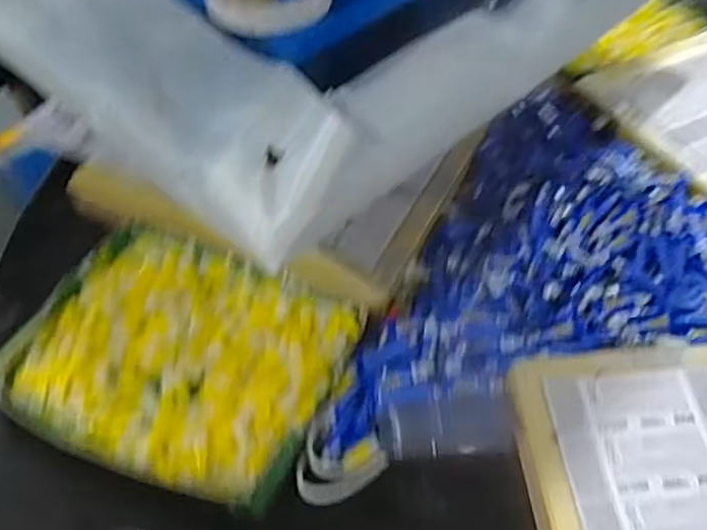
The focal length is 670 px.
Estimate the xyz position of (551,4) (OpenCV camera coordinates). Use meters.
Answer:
(0.184, -0.240, 0.616)

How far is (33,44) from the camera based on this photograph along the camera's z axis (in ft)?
2.027

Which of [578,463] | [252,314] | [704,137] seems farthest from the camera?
[704,137]

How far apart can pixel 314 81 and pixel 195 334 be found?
0.244 metres

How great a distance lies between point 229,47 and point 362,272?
22.0cm

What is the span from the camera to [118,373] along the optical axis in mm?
576

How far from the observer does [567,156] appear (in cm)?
72.6

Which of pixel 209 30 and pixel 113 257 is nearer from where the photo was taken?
pixel 209 30

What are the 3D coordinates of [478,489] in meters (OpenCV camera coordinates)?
(0.099, 0.177, 0.517)

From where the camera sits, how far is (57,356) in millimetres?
583

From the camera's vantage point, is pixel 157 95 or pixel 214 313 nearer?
pixel 157 95

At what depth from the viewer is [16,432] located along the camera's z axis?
1.816 feet

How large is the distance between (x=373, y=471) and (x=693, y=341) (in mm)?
301

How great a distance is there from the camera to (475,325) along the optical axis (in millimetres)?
581

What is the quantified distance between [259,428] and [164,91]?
10.63 inches

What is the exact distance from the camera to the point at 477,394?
0.542 metres

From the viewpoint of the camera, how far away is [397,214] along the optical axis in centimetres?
65.1

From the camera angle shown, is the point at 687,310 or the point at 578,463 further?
the point at 687,310

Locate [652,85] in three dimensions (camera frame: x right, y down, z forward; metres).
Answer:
(0.365, -0.217, 0.800)

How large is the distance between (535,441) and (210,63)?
0.380 metres

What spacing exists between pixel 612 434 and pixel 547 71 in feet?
1.105

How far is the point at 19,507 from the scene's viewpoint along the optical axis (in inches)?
20.77

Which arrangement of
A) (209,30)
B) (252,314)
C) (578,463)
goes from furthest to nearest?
(252,314), (209,30), (578,463)
